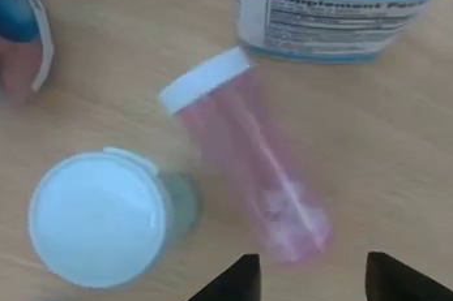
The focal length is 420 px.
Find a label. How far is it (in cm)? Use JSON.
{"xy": [303, 24], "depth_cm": 10.4}
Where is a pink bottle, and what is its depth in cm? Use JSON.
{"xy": [277, 200], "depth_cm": 14.0}
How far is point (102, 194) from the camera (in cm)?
7.5
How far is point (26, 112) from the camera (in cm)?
13.8
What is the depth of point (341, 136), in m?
0.14
